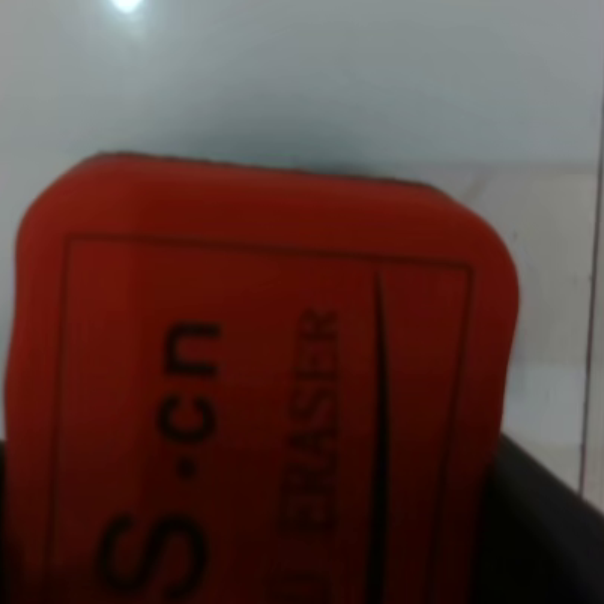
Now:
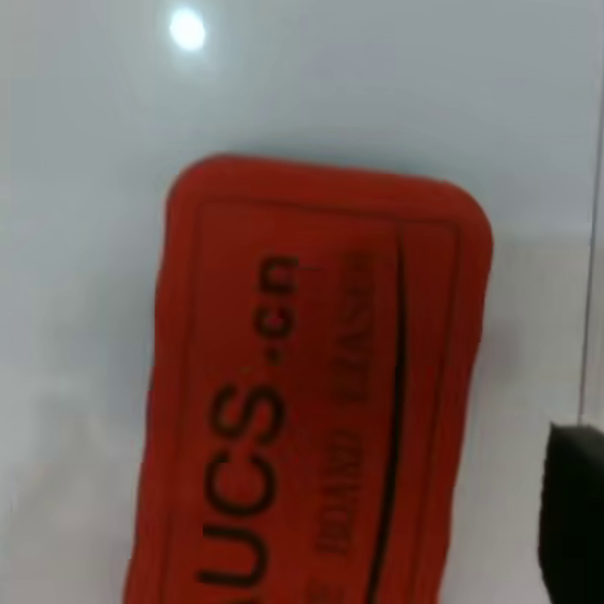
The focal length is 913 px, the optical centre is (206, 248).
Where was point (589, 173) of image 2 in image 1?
[588, 212]
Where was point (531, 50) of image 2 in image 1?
[519, 64]
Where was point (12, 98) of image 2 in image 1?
out of view
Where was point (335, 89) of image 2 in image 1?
[283, 114]
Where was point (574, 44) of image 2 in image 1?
[571, 56]
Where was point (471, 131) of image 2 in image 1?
[447, 164]
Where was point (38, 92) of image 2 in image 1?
out of view
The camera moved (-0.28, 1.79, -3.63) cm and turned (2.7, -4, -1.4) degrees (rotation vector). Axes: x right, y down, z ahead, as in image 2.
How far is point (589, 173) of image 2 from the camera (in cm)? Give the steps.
Match in image 1: (588, 212)
Lens distortion: small
Without the rotation = (588, 212) rotated by (-2.7, 4, 1.4) degrees = (665, 265)
Disparity in y = 265 − 173 = 92 px
Pixels from centre = 265 − 248 = 17 px
Depth = (focal length × move down − pixels from centre × move ahead) ÷ disparity = (913 × 1.79 − 17 × (-3.63)) ÷ 92 = (1634.27 − (-61.71)) ÷ 92 = 1695.98 ÷ 92 = 18.4 cm
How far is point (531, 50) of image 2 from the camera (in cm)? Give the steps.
Match in image 1: (519, 64)
Lens distortion: small
Without the rotation = (519, 64) rotated by (-2.7, 4, 1.4) degrees = (593, 113)
Disparity in y = 113 − 50 = 63 px
Pixels from centre = 113 − 248 = -135 px
Depth = (focal length × move down − pixels from centre × move ahead) ÷ disparity = (913 × 1.79 − (-135) × (-3.63)) ÷ 63 = (1634.27 − 490.05) ÷ 63 = 1144.22 ÷ 63 = 18.2 cm
